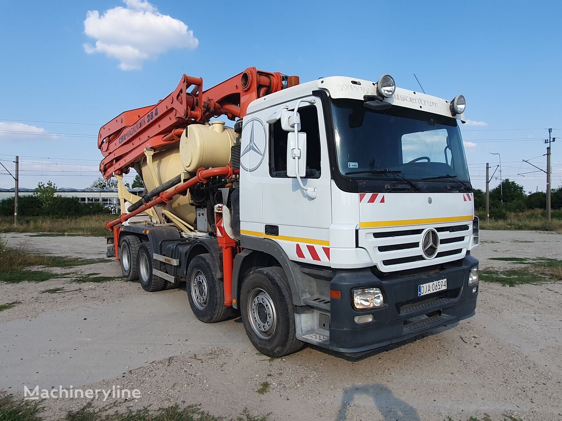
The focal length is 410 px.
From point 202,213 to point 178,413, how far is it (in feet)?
13.8

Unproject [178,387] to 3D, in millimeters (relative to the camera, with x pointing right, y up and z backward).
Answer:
(-982, -1705, -3916)

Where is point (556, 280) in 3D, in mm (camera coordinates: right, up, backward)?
(5969, -1515, -8805)

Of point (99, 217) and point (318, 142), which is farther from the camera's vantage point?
point (99, 217)

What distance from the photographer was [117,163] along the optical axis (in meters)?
9.93

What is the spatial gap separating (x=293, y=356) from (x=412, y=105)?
10.3 ft

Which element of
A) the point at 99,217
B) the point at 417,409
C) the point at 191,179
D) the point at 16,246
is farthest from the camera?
the point at 99,217

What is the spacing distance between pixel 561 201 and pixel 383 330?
50865 mm

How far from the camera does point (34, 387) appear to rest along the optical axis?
12.9 feet

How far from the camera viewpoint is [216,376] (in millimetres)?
4191

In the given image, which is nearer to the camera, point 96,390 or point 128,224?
point 96,390

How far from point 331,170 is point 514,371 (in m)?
2.85

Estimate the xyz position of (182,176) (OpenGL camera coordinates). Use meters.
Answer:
(-1.66, 0.56, -6.84)

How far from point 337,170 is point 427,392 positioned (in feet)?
7.36

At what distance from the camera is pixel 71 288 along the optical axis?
27.6ft

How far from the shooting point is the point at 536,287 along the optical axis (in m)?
8.10

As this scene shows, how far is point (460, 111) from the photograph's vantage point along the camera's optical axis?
493 cm

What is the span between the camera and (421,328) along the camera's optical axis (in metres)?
4.13

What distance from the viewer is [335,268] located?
3828 mm

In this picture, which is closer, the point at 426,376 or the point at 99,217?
the point at 426,376

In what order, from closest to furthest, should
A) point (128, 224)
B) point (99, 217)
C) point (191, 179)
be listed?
point (191, 179)
point (128, 224)
point (99, 217)

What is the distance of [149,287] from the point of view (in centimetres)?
796

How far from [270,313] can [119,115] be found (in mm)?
7169
